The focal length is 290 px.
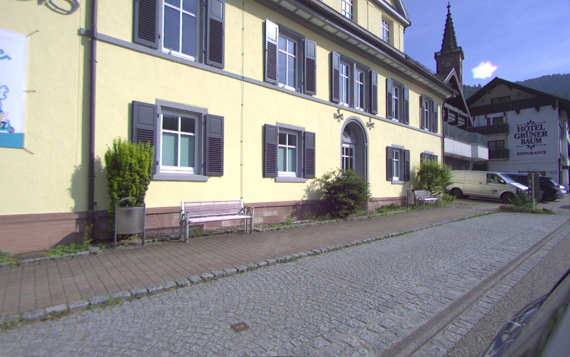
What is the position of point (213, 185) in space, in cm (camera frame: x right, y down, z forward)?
(-181, 27, 787)

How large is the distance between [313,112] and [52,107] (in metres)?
7.44

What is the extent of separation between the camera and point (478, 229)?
8.37 meters

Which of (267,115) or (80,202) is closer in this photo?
(80,202)

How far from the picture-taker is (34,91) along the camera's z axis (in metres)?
5.50

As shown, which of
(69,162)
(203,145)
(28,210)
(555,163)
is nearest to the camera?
(28,210)

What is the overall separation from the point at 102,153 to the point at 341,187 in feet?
22.9

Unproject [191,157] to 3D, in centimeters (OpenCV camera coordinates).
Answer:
(-237, -45, 775)

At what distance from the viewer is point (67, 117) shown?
229 inches

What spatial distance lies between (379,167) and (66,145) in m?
11.5

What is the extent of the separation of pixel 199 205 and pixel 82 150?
2787 mm

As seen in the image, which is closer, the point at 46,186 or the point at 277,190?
the point at 46,186

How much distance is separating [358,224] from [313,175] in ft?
7.87

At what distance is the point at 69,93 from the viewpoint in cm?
585

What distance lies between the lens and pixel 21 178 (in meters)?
5.35

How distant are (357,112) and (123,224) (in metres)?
9.71

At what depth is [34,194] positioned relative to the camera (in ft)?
17.9

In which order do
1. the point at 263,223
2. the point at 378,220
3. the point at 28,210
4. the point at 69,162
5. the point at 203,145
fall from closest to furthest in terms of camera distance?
the point at 28,210 → the point at 69,162 → the point at 203,145 → the point at 263,223 → the point at 378,220

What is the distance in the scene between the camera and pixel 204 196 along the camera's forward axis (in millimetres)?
7693

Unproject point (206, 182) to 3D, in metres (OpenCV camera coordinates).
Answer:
(-1.96, 0.19, 7.74)

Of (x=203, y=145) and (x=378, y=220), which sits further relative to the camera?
(x=378, y=220)

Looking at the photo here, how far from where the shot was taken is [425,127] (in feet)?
54.8

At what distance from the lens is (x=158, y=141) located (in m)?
6.97
